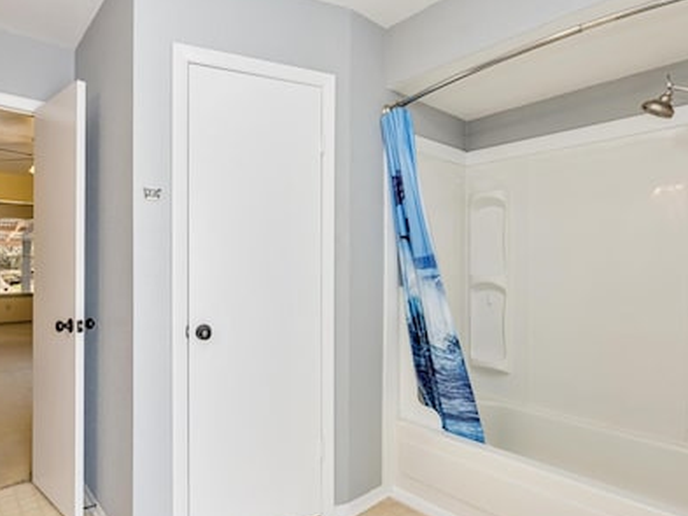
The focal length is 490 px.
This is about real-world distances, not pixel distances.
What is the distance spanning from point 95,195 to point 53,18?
3.01 ft

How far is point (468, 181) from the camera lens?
336cm

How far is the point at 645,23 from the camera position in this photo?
2075mm

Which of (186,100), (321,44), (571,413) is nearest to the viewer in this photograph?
(186,100)

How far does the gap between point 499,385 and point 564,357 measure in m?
0.45

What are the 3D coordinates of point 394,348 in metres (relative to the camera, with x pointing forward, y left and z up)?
(2.53, -0.26, -0.47)

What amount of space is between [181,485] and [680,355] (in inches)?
95.9

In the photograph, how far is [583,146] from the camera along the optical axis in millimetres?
2859

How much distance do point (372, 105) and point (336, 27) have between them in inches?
15.6

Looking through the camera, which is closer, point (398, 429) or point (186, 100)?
point (186, 100)

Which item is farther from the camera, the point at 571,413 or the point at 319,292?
the point at 571,413

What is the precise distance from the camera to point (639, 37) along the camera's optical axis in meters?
2.21

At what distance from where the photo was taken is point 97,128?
87.6 inches

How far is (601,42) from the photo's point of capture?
7.35ft

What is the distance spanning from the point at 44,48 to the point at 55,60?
73 millimetres

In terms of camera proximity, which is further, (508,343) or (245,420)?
(508,343)

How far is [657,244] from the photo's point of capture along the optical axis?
2.62 meters

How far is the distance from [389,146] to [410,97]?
0.27 m

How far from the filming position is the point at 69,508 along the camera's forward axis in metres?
2.12

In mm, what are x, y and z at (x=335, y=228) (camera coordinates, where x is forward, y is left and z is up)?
(2311, 47, 138)

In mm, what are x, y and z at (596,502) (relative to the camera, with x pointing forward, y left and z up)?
(1774, -890, -873)

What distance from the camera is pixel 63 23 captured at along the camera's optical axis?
2.38m

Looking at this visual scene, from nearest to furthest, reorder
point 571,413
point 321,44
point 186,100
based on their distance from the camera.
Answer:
point 186,100 → point 321,44 → point 571,413
